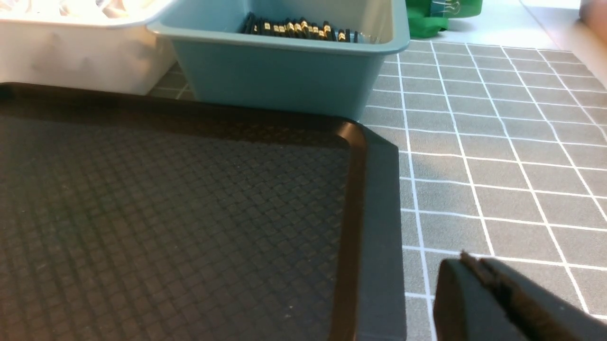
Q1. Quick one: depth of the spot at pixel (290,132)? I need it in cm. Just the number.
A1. 38.5

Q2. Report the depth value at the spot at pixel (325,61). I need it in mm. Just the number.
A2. 354

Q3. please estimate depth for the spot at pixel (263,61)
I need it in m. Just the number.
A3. 0.360

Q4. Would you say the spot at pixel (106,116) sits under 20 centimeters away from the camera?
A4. No

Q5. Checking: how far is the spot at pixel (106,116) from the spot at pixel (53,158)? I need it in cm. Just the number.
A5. 6.6

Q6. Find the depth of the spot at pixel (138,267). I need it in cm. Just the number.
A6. 26.6

